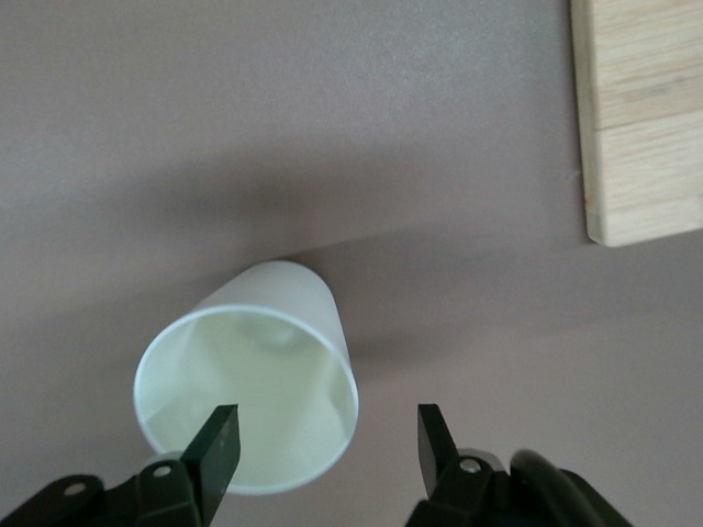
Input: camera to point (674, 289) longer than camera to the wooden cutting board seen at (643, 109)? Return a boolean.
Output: true
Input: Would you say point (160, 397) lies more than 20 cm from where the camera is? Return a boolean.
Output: false
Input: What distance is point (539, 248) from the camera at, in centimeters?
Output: 21.1 cm
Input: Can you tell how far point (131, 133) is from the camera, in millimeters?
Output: 192 mm
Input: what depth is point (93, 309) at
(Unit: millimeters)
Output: 218 mm
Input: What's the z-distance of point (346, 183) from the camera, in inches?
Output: 7.9 in
